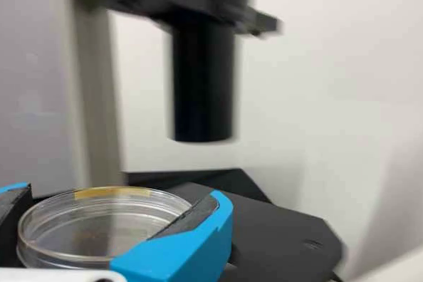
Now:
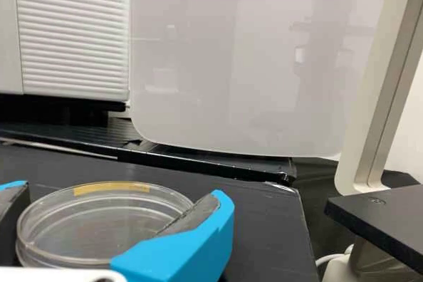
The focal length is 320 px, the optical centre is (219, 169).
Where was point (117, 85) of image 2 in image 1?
out of view
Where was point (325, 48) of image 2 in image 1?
[40, 75]
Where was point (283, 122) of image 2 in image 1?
[23, 153]
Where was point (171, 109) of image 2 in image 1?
out of view
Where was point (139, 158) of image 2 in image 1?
out of view
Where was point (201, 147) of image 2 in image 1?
out of view
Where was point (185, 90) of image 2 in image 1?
out of view
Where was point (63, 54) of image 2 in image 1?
out of view
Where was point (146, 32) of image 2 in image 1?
out of view
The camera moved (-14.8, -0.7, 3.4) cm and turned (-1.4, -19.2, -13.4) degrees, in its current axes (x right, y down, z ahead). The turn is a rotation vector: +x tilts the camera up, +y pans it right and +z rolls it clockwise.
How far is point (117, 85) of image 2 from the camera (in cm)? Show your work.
Same point in image 1: out of view, so can't triangulate
Depth ≈ 43.6 cm
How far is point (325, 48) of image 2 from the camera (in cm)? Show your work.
Same point in image 1: (40, 75)
Lens distortion: small
Corrected for the turn = (40, 75) rotated by (1.4, 19.2, 13.4) degrees = (185, 53)
Shift in x = 185 − 325 = -140 px
Pixels from centre = 185 − 219 = -34 px
Depth = (focal length × move right − pixels from centre × move ahead) / shift = (320 × (-14.8) − (-34) × 3.4) / (-140) = (-4736 − (-115.6)) / (-140) = -4620.4 / (-140) = 33.0 cm
